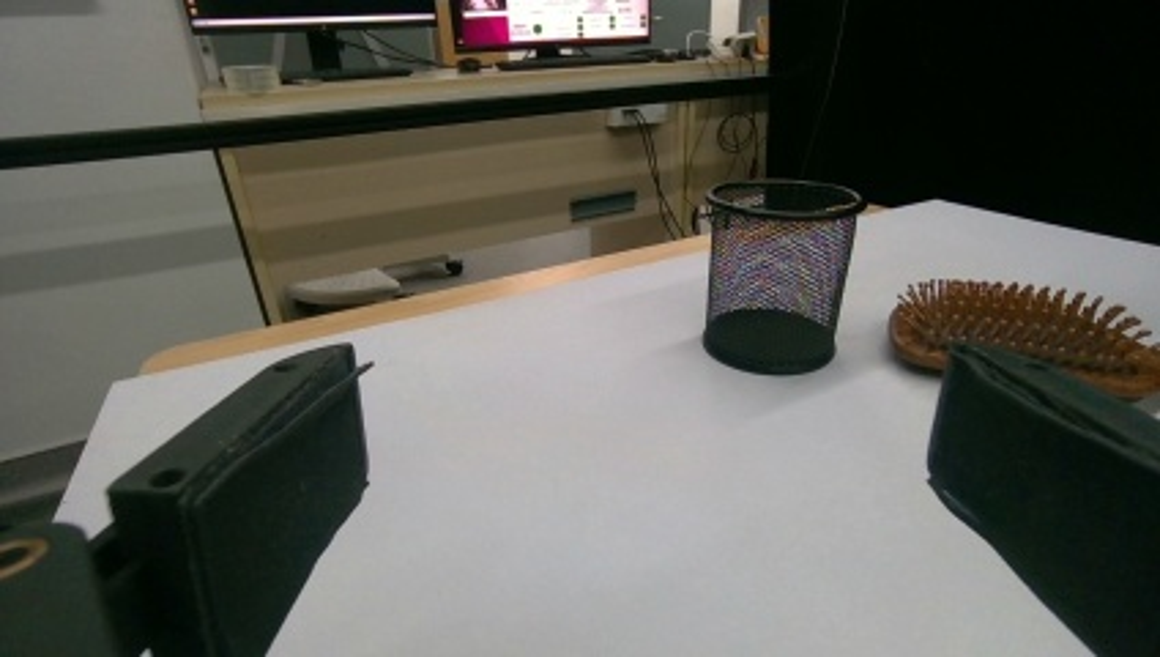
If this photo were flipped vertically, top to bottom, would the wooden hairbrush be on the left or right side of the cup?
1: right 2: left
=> 1
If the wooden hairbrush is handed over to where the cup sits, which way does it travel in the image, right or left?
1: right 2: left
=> 2
